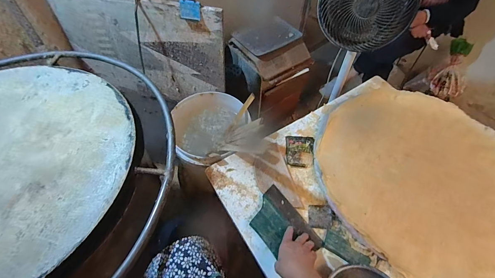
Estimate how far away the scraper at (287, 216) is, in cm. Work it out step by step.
Edge pixels: (266, 191), (316, 250)
Real size ~ 20.4 cm
Size in pixels = sqrt((316 - 266)**2 + (250 - 191)**2) = 77 px
Focal length ~ 260 px
Distance = focal length * real size / size in pixels = 260 * 20.4 / 77 = 68.9 cm
